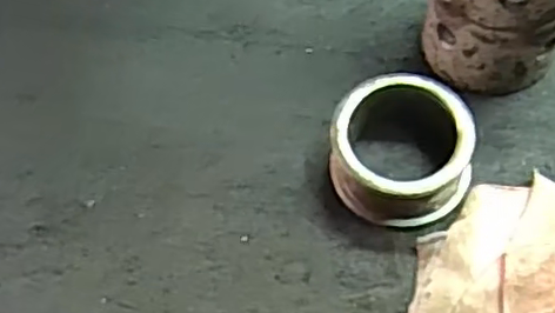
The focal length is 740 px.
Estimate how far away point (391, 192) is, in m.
0.320
